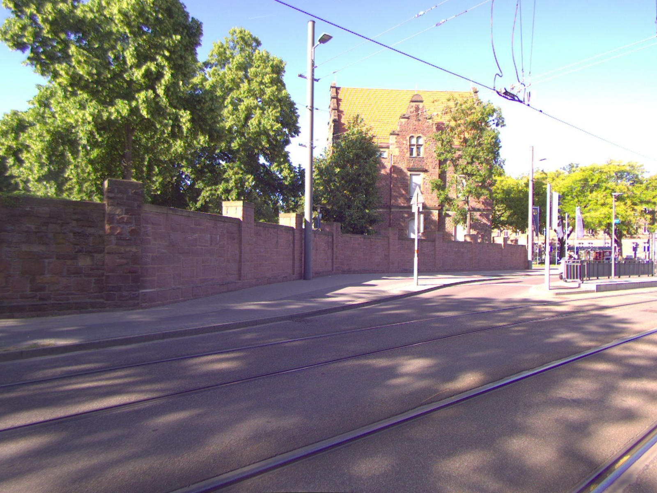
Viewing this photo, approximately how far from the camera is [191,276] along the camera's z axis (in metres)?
10.7

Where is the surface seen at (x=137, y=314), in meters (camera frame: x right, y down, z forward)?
(-3.89, 1.32, 8.08)

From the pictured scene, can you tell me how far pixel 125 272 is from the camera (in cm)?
869

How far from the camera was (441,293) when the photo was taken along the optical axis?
46.2 feet

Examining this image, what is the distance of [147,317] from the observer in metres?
7.69

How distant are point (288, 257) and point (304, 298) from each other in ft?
18.5

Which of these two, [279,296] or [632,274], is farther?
[632,274]

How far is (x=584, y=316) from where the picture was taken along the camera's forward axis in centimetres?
985

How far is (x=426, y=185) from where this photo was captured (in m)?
44.1

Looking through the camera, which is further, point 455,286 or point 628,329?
point 455,286

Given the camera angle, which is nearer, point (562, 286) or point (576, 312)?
point (576, 312)

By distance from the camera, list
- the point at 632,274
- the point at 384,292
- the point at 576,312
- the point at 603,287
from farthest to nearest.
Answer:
1. the point at 632,274
2. the point at 603,287
3. the point at 384,292
4. the point at 576,312

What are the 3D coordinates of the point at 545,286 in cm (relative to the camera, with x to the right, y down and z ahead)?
(837, 149, 1598)

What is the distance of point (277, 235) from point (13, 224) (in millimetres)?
8812

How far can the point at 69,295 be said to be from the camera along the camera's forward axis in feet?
26.9

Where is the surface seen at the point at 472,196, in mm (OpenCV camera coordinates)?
(15805, -5223, 45160)

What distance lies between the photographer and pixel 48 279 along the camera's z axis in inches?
313

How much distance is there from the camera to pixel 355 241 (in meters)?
22.7

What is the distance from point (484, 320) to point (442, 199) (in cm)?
3358

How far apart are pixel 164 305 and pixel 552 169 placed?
203 feet

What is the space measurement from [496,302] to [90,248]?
428 inches

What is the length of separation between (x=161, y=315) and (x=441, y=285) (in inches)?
486

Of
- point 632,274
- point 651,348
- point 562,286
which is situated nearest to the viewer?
point 651,348
